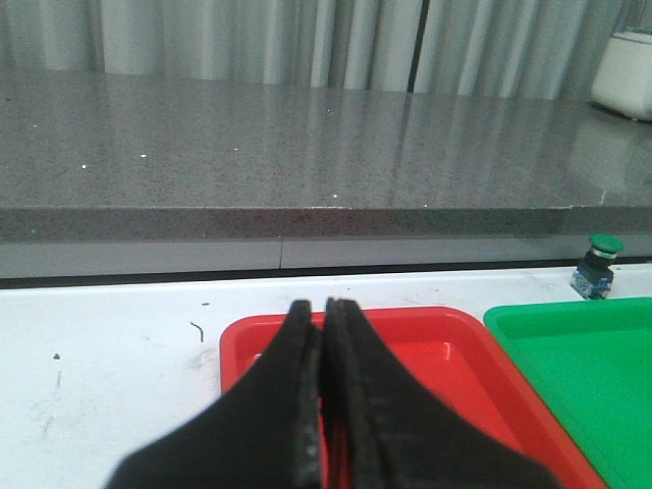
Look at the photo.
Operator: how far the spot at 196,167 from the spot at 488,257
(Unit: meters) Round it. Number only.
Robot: 0.40
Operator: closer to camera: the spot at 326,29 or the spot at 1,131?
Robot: spot at 1,131
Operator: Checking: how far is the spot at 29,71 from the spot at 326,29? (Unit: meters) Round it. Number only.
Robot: 0.62
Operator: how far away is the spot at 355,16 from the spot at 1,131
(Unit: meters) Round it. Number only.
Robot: 0.75
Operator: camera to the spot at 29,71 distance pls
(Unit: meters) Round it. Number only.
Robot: 1.02
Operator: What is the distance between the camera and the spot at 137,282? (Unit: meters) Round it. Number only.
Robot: 0.57
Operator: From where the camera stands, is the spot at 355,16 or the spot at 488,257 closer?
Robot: spot at 488,257
